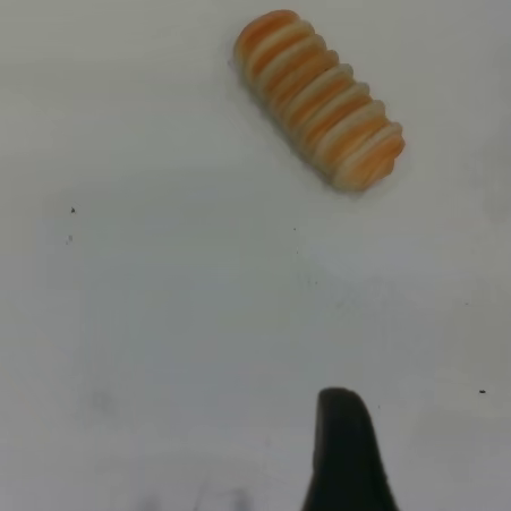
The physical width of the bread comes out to 6.1cm.
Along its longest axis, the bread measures 14.5cm.
